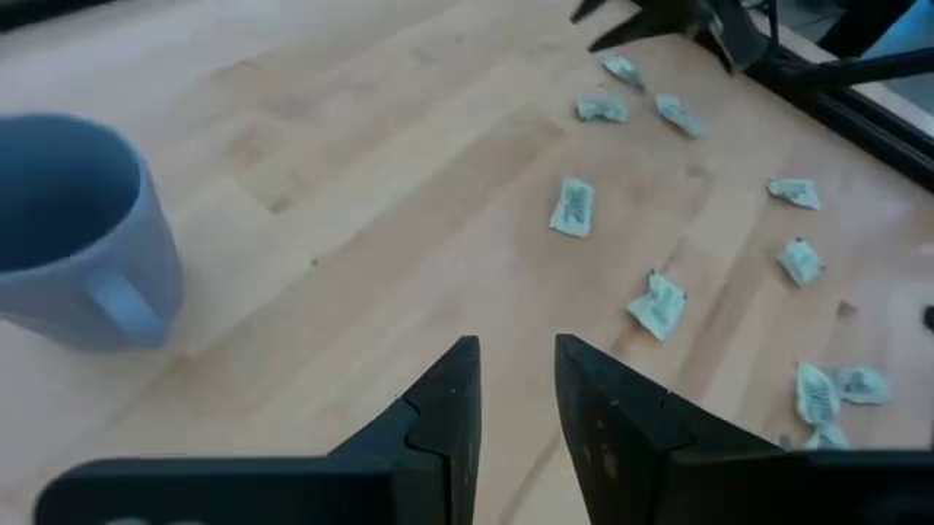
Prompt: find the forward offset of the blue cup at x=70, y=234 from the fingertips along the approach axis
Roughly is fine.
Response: Estimated 6in.

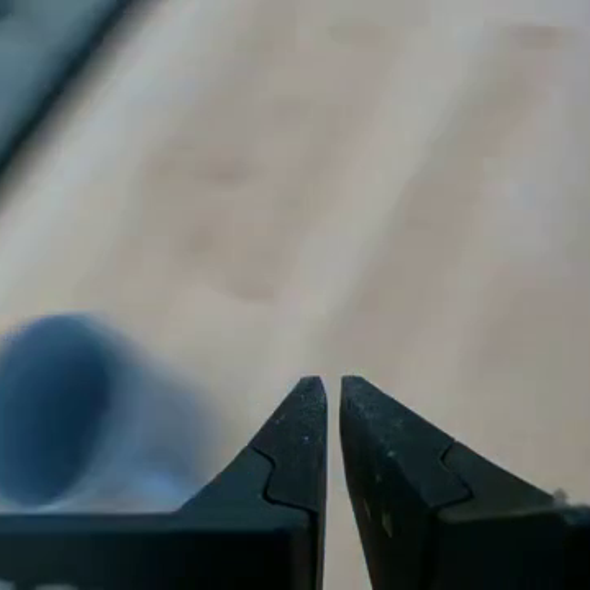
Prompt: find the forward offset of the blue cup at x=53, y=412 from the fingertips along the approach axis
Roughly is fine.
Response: Estimated 5in.

